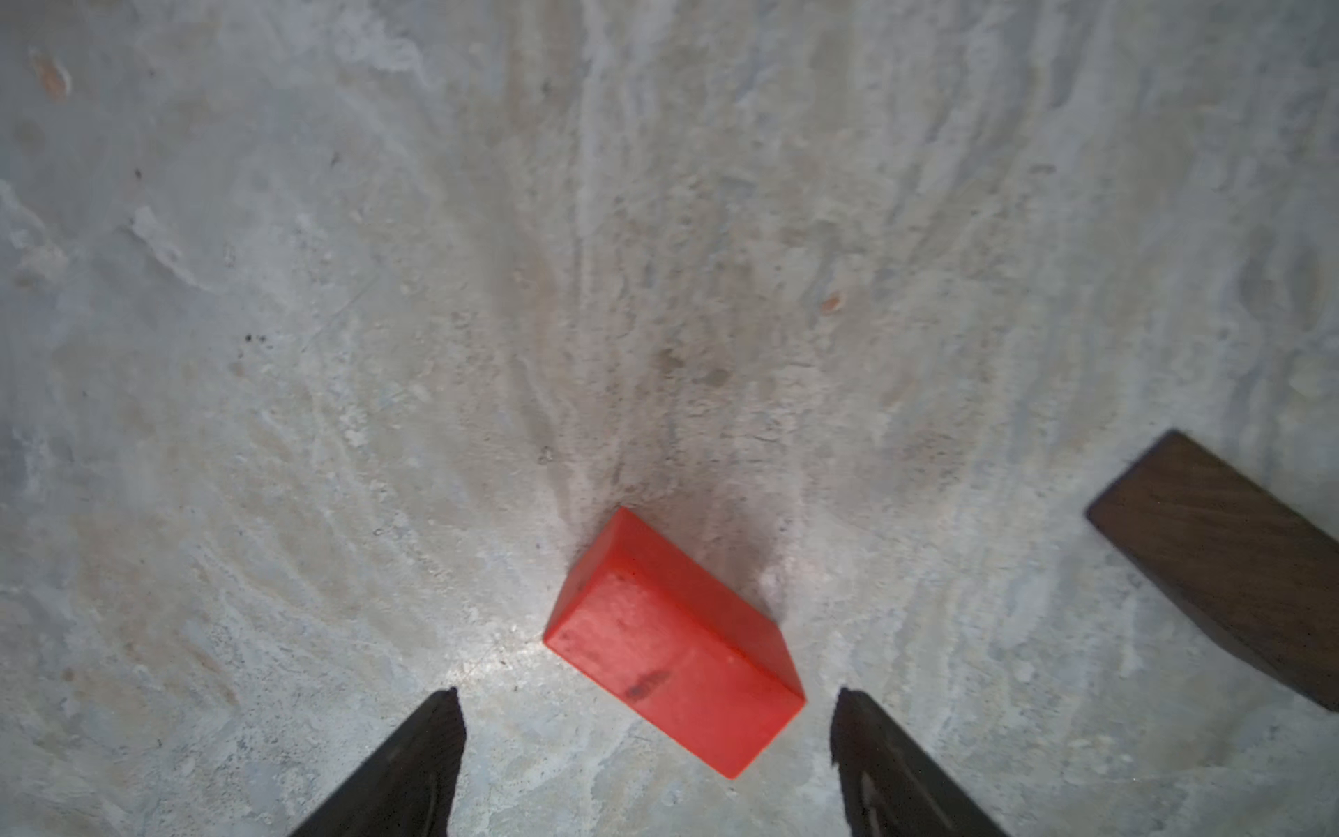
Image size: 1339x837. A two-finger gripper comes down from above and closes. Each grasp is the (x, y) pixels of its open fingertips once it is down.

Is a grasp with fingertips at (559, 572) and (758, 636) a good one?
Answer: No

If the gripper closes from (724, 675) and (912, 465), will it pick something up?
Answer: No

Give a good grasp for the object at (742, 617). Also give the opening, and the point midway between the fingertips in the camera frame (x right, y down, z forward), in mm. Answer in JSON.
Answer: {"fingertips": [[661, 748], [688, 458]], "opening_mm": 86, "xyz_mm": [8, 43, 134]}

